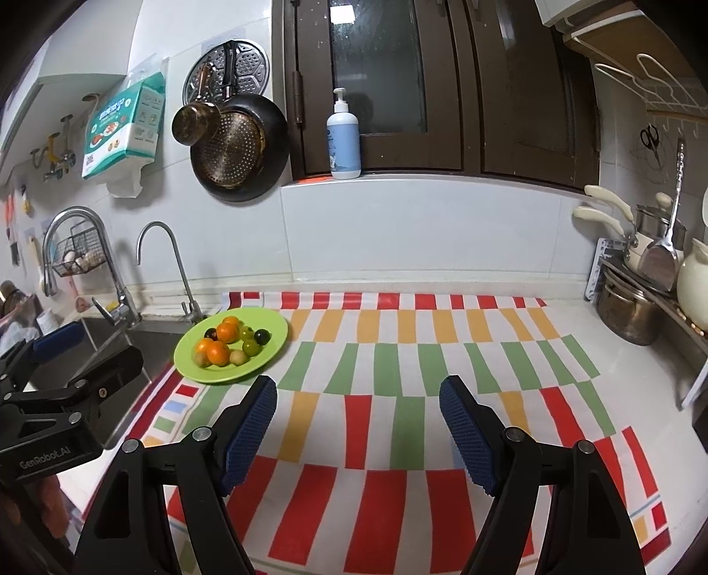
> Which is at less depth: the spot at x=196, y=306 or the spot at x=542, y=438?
the spot at x=542, y=438
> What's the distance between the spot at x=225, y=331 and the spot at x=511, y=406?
47.1 centimetres
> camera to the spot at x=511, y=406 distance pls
30.4 centimetres
